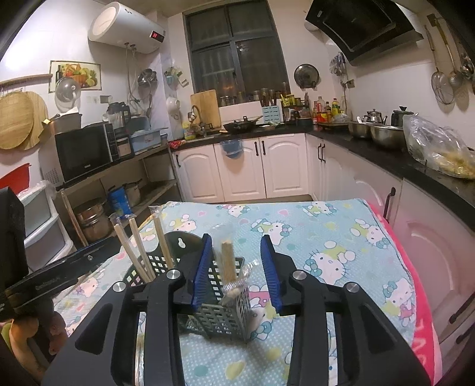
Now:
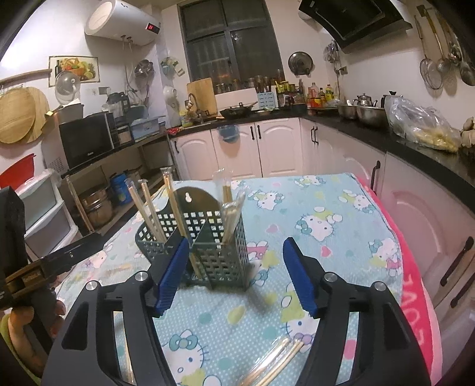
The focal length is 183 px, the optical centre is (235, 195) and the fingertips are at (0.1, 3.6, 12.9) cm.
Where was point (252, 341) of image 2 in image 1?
out of view
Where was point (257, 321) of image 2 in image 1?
[258, 377]
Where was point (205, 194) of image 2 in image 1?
[200, 241]
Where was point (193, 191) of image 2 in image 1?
[186, 236]
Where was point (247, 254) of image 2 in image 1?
[248, 300]
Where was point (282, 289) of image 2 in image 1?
[287, 344]
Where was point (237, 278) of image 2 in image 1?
[236, 330]
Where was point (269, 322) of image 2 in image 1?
[270, 378]
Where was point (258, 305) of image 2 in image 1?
[259, 361]
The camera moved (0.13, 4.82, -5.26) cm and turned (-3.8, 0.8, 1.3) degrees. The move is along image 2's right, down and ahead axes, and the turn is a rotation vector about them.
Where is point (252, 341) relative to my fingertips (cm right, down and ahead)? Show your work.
In image 1: out of view, so can't triangulate
Depth ≈ 18.7 cm
Right of the camera ≈ 2.2 cm
Down from the camera ≈ 19.8 cm
Offset = (right, down, depth) - fingertips = (2.2, 19.8, 18.7) - (0.1, 3.6, 12.9) = (2.1, 16.2, 5.8) cm
Would the fingertips close on that exact spot? no
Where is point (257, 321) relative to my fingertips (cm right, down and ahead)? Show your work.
In image 1: (258, 377)
Lens distortion: too large to triangulate
Depth ≈ 21.5 cm
Right of the camera ≈ 3.1 cm
Down from the camera ≈ 18.1 cm
Offset = (right, down, depth) - fingertips = (3.1, 18.1, 21.5) - (0.1, 3.6, 12.9) = (3.0, 14.5, 8.6) cm
Would the fingertips close on that exact spot? no
